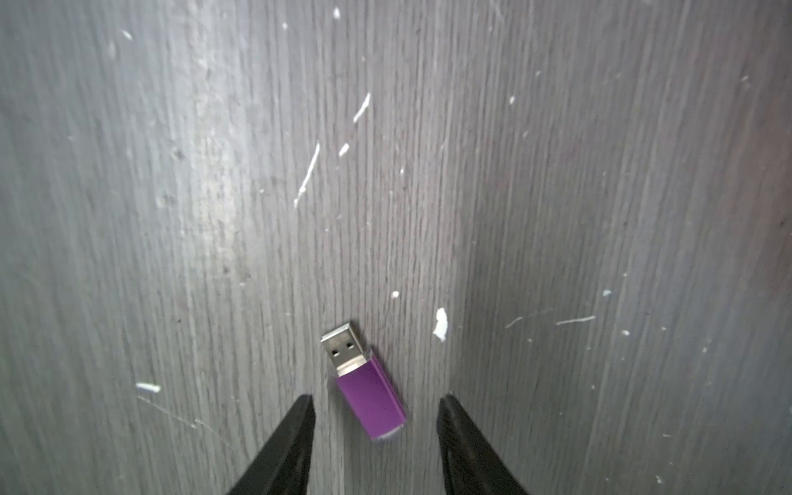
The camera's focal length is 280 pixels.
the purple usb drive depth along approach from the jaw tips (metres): 0.010
